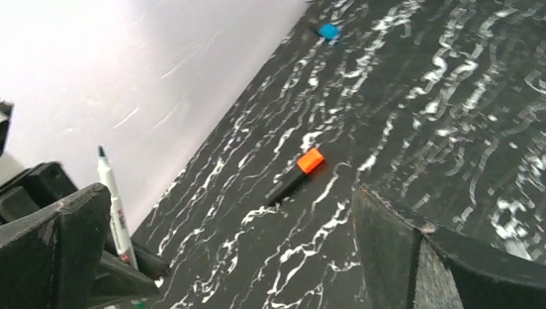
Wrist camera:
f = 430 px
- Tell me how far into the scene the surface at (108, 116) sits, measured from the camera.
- 761 mm.
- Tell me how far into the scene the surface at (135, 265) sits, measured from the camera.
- 303 mm.
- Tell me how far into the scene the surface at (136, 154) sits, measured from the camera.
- 807 mm.
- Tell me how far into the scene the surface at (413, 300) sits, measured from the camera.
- 97 mm.
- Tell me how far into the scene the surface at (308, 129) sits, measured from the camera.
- 692 mm.
